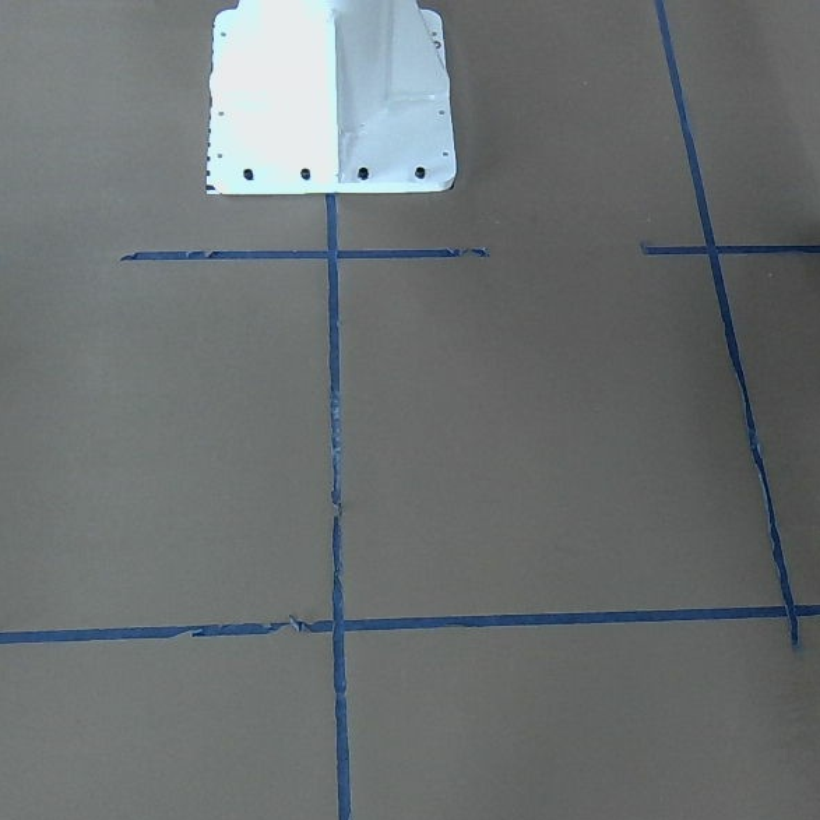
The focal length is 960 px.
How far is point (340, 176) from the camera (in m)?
1.01
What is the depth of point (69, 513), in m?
0.87
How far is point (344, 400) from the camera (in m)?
0.92
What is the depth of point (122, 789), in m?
0.77
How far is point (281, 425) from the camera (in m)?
0.92
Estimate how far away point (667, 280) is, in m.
1.01
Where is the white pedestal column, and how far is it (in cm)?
(310, 98), 100.1 cm
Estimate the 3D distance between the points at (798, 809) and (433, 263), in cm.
61.6
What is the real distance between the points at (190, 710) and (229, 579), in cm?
11.8
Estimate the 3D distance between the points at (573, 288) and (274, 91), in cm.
38.7
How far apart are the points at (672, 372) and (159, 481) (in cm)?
50.9
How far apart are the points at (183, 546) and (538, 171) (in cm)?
56.7
